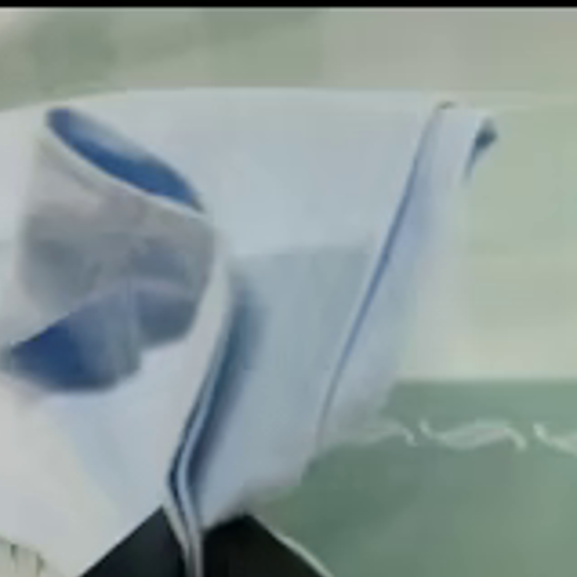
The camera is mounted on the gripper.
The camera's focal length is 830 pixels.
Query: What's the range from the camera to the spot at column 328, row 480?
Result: 281 millimetres
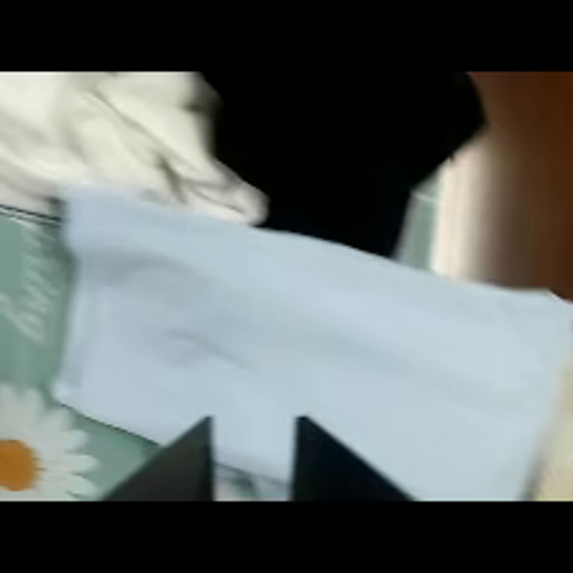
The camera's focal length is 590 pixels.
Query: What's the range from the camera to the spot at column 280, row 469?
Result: 461 millimetres
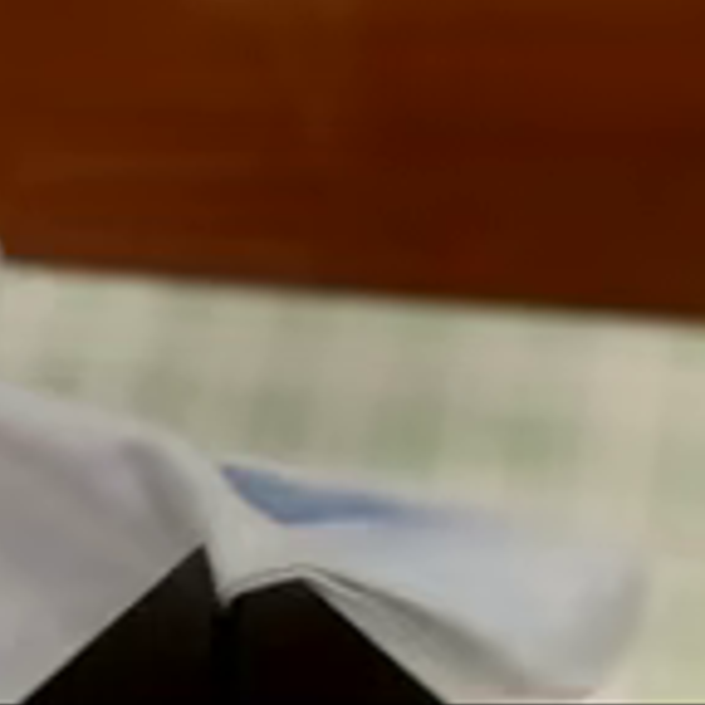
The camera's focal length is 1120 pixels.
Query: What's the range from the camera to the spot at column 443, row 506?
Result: 651 millimetres
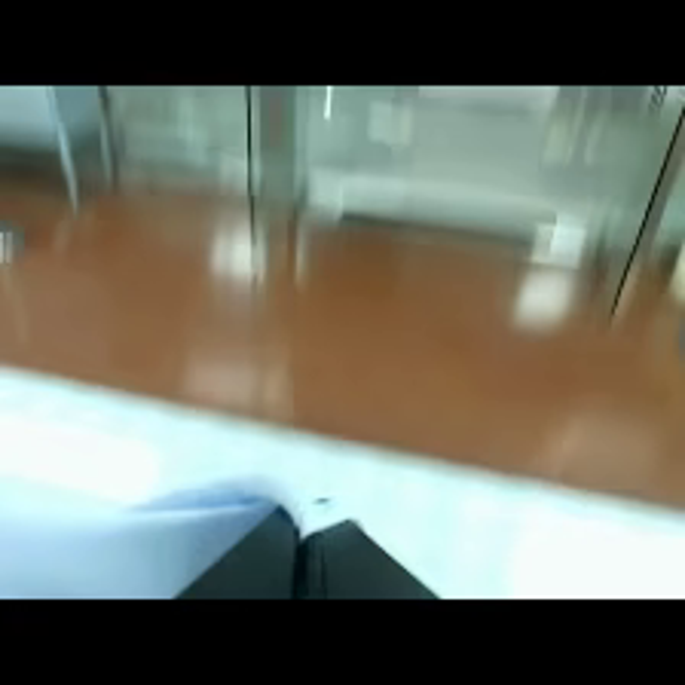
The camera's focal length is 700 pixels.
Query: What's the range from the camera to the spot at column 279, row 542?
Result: 161 millimetres
